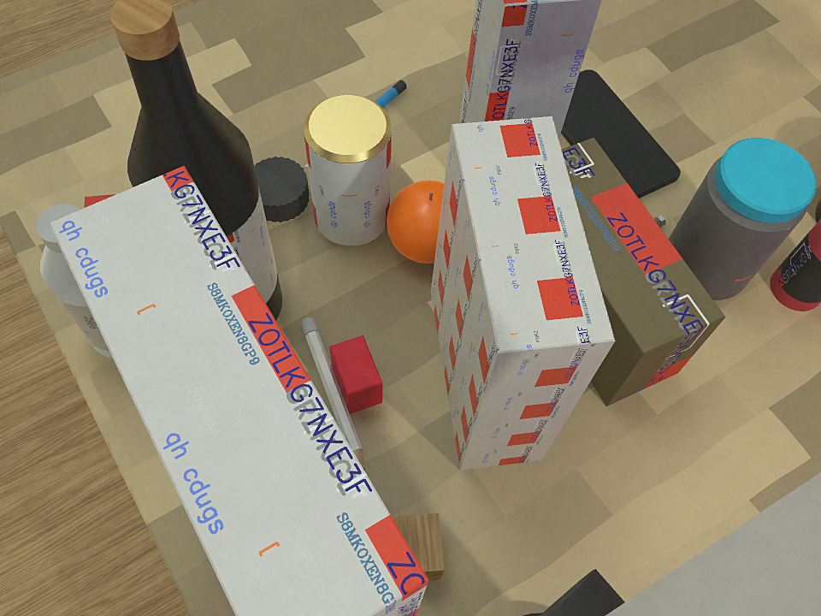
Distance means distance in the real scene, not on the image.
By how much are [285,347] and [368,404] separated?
309 millimetres

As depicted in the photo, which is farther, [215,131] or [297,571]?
[215,131]

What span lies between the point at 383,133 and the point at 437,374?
0.19 metres

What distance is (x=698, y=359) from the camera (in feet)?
2.13

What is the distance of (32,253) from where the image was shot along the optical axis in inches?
26.41

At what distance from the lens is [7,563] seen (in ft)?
3.69

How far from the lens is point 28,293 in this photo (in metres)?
1.33

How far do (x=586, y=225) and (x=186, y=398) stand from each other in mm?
371

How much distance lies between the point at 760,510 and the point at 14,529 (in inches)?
40.10

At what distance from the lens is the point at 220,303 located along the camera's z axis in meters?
0.32

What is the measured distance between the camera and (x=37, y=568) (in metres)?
1.12

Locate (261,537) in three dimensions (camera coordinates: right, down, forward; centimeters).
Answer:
(-5.1, 7.9, 27.3)

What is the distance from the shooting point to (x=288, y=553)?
10.66 inches

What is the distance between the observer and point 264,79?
2.533 feet

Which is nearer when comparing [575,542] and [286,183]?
[575,542]

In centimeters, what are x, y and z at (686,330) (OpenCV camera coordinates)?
(19.0, 1.6, 54.6)
